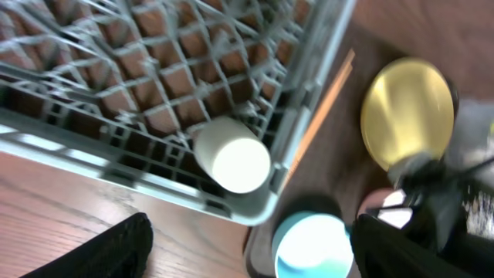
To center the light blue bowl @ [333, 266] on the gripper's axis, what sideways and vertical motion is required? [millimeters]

Right 126 millimeters, then down 260 millimeters.

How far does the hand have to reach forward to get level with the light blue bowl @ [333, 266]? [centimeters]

17.9 centimeters.

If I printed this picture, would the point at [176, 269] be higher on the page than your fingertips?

No.

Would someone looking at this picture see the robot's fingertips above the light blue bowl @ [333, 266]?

Yes.

